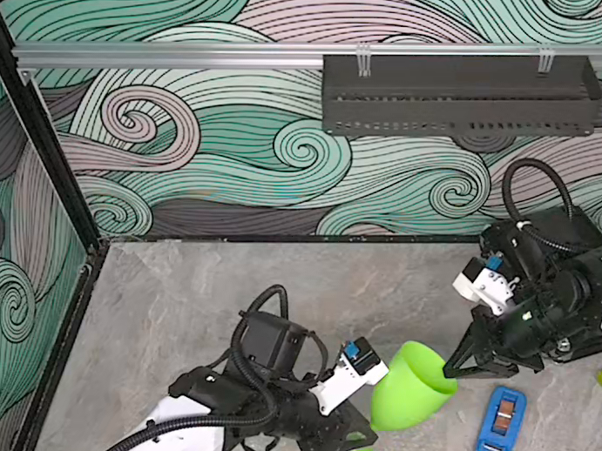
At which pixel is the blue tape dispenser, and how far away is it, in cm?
(501, 423), 93.9 cm
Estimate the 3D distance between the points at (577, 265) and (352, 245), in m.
0.703
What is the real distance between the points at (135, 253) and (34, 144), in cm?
25.9
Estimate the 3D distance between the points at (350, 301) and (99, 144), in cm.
52.2
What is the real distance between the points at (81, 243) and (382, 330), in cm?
63.0
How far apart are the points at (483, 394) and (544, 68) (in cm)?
51.3
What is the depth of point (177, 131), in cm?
110.7
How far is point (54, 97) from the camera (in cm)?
104.9
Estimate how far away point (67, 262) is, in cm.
119.2
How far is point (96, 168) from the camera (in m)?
1.161
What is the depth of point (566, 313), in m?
0.607
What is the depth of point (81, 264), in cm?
125.2
